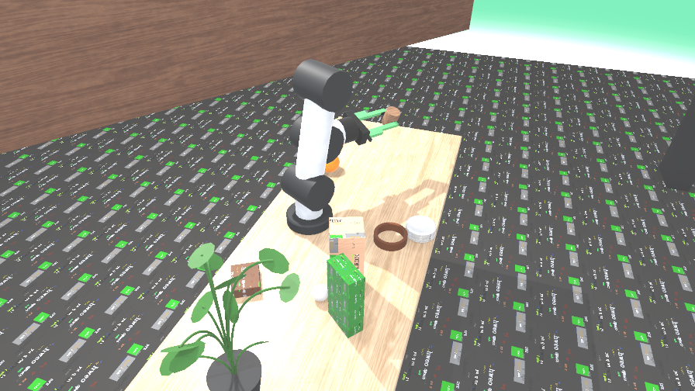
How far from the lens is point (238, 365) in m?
0.820

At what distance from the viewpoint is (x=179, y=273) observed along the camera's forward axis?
94.01 inches

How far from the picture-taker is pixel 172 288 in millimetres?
2304

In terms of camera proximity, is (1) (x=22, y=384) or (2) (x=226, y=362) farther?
(1) (x=22, y=384)

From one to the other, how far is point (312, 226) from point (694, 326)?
2.054 meters

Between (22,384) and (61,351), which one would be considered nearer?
(22,384)

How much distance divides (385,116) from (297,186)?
1.206 ft

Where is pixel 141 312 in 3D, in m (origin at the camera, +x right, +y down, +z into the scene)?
(-1.011, 0.573, 2.179)

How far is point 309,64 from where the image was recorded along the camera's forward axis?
1.074 m

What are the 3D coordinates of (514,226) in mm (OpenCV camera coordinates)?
(1023, 192, 2715)

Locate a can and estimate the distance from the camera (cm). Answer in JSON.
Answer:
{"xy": [420, 229], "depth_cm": 121.4}

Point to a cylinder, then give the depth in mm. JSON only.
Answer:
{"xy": [391, 115], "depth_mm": 1324}

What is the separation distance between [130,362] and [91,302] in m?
0.466

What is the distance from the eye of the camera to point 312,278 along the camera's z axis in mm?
1112

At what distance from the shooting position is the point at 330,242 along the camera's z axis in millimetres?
947

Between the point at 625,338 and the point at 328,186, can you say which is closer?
the point at 328,186

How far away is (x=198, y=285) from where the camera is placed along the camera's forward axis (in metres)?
2.323

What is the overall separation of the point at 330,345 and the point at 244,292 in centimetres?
24.7

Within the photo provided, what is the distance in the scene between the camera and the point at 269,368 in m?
0.914

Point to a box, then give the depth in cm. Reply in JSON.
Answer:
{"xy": [247, 282], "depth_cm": 106.3}
